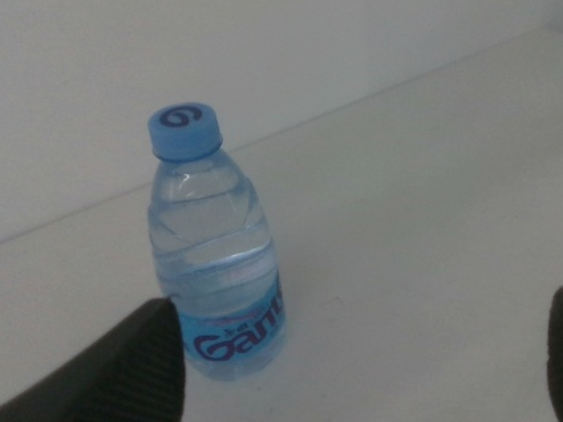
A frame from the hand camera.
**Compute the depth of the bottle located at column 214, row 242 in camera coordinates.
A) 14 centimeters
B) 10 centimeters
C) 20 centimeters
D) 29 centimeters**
D)

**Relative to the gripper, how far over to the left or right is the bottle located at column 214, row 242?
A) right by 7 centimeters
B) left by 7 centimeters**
B)

